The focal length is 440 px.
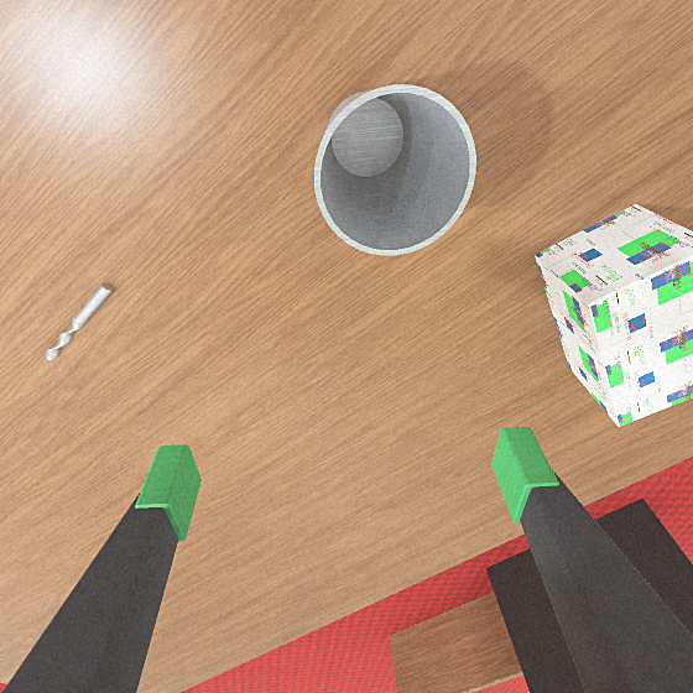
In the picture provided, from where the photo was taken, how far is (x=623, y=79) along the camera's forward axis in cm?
28.7

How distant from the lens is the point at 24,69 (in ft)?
0.839

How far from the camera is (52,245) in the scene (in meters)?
0.316

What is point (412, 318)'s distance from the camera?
0.380 m

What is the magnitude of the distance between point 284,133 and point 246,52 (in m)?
0.048

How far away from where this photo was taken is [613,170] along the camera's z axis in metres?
0.321

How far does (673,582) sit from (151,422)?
235.7 cm

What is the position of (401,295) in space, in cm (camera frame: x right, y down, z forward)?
(4.6, -4.3, 36.5)

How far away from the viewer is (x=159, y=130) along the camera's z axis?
0.280m

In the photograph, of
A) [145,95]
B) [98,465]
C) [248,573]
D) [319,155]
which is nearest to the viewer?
[319,155]

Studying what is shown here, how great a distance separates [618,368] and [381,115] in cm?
24.6

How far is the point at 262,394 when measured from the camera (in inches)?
16.27

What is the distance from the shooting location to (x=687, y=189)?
335 mm

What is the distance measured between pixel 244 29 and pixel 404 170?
123 millimetres

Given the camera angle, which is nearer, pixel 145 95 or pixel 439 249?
pixel 145 95

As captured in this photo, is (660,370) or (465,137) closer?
(465,137)

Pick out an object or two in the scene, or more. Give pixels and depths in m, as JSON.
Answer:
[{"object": "box", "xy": [625, 311], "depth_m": 0.294}, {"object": "cup", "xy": [394, 168], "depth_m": 0.296}]

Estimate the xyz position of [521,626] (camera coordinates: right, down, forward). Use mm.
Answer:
(852, 1364, 2129)
